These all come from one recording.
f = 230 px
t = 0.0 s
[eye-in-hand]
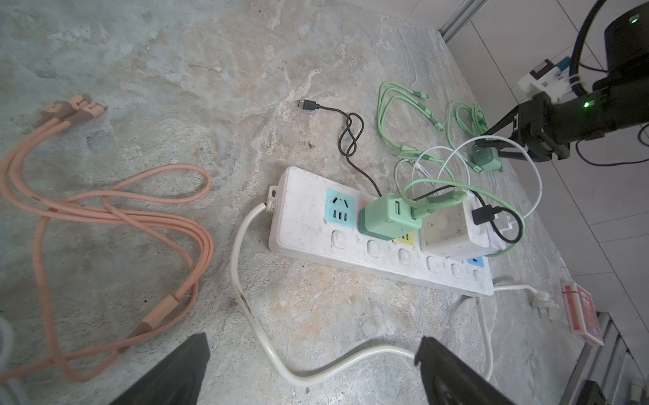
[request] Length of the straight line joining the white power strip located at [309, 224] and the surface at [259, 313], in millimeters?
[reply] Roughly 84 millimeters.
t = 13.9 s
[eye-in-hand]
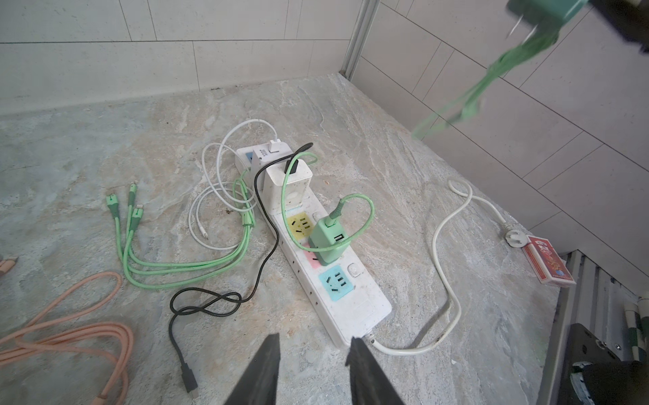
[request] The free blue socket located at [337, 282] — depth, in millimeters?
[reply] Roughly 276 millimeters.
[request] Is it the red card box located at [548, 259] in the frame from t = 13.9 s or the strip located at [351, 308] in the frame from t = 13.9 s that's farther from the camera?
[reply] The red card box.
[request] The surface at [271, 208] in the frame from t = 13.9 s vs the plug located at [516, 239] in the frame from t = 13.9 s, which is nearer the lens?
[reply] The surface at [271, 208] in the frame from t = 13.9 s.
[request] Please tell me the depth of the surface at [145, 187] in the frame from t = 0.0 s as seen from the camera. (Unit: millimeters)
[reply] Roughly 190 millimeters.
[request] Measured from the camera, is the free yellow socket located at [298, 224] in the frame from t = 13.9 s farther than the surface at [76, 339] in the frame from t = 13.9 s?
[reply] Yes.
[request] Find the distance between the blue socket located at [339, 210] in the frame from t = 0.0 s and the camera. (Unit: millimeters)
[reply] Roughly 232 millimeters.
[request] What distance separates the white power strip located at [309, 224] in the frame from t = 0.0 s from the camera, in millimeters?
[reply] Roughly 211 millimeters.
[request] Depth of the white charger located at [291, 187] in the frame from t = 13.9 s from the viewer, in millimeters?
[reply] Roughly 277 millimeters.
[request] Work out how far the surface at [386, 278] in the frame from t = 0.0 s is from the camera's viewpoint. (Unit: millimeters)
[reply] Roughly 268 millimeters.
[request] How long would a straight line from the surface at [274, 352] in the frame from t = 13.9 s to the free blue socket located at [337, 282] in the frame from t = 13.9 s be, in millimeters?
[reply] Roughly 204 millimeters.
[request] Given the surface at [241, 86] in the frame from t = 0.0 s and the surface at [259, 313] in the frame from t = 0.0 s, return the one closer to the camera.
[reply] The surface at [259, 313] in the frame from t = 0.0 s.
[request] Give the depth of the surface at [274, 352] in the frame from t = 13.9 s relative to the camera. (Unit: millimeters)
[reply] Roughly 80 millimeters.
